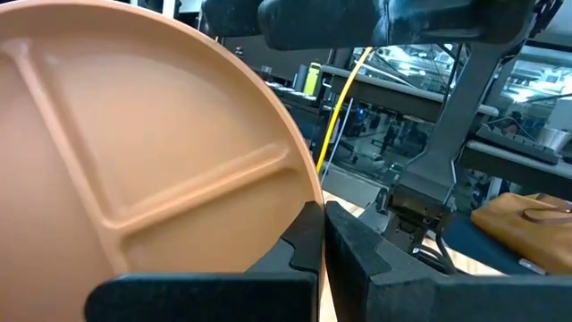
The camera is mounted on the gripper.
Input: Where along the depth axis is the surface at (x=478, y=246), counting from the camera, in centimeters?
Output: About 100.6 cm.
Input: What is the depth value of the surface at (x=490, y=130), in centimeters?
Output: Somewhere near 68.2 cm.
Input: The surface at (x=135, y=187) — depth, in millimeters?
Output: The depth is 137 mm.
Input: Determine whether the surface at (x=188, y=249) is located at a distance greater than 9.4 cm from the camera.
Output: Yes.
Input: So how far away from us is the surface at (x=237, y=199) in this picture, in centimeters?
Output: Around 13.4 cm.
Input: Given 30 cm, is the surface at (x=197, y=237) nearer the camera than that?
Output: Yes.
